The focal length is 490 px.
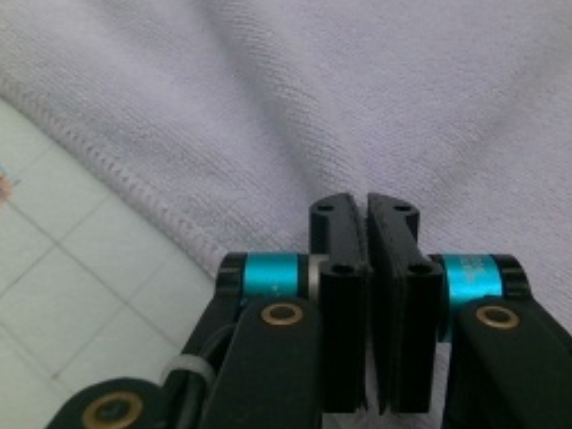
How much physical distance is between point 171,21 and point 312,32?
0.044 meters

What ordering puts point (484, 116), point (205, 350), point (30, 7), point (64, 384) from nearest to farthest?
point (205, 350), point (64, 384), point (484, 116), point (30, 7)

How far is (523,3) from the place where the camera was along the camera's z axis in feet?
0.562

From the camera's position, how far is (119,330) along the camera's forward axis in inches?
4.31

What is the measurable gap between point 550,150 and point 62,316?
0.428 ft

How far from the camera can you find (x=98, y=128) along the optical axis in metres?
0.136

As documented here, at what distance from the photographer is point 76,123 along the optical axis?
0.137 m

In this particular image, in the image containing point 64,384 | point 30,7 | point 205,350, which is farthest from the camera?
point 30,7

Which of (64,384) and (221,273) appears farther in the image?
(64,384)

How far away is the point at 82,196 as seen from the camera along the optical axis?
126mm

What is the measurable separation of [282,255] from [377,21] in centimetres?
11.0

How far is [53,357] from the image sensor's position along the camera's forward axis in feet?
0.351

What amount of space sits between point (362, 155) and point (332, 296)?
54 millimetres

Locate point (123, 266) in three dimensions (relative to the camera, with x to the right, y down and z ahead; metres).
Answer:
(-0.038, 0.012, 0.117)

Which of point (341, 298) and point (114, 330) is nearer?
point (341, 298)

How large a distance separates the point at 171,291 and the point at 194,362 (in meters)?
0.049

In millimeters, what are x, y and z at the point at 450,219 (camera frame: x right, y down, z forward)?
(38, 1, 111)

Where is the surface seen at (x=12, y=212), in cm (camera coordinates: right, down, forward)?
(-6.7, -0.1, 12.4)

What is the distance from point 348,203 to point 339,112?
43mm

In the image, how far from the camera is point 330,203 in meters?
0.098

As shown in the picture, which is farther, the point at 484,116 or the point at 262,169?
the point at 484,116

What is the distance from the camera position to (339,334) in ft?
0.259

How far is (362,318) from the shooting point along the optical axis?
0.078m
